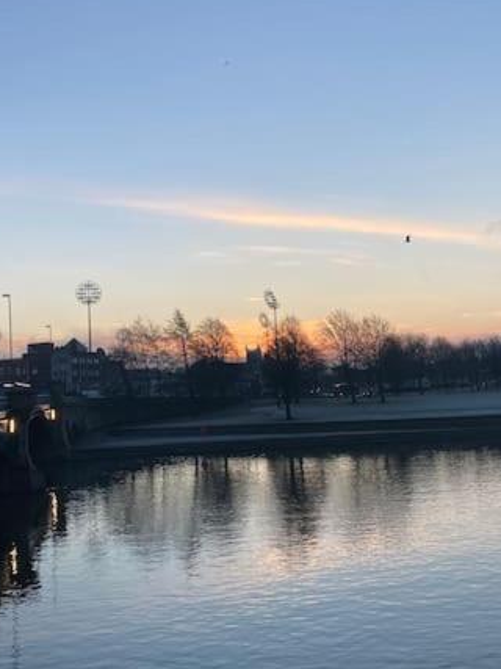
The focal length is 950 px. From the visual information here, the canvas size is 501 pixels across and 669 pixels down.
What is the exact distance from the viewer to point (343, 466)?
72114 millimetres

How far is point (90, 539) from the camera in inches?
1774

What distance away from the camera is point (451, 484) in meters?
56.2

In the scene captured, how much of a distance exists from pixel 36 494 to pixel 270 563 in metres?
35.4

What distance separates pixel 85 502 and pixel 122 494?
3635mm

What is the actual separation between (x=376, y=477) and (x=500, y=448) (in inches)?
741

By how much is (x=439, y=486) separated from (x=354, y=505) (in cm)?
784

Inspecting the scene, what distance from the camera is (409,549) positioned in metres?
37.1

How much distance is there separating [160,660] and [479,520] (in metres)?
22.4

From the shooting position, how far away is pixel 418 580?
31.6 meters

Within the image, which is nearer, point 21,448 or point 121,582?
point 121,582

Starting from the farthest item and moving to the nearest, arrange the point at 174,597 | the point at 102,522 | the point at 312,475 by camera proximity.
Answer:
1. the point at 312,475
2. the point at 102,522
3. the point at 174,597

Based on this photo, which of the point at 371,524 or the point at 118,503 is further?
the point at 118,503

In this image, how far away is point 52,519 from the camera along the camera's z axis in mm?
53484

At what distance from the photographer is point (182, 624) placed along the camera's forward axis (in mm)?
27528

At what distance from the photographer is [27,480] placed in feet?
220

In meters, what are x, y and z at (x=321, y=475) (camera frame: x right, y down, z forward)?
(4.87, 9.73, 66.49)

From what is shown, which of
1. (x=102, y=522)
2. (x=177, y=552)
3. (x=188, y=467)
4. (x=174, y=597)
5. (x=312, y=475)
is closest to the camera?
(x=174, y=597)

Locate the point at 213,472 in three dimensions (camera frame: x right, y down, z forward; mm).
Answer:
(-2897, 10754, 74643)

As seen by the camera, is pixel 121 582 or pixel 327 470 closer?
pixel 121 582

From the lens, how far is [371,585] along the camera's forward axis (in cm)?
3116

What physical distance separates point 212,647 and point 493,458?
1944 inches

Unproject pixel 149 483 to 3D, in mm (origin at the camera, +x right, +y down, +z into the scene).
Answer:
(-7325, 10781, 69085)
